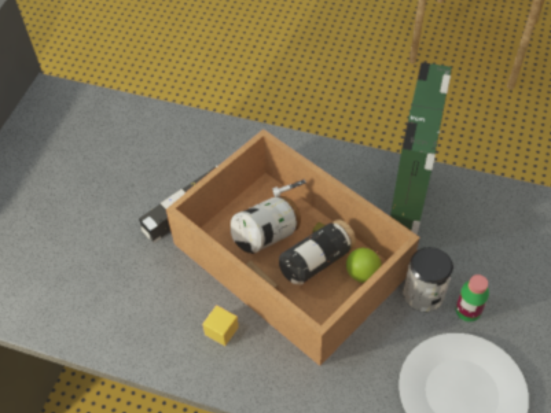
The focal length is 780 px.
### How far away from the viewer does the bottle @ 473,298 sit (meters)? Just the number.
1.36

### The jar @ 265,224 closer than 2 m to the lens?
yes

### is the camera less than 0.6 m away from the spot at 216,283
no

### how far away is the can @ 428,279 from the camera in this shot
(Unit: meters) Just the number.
1.35

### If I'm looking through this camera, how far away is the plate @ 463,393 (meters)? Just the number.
1.34

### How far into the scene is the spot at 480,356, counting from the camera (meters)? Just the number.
1.37

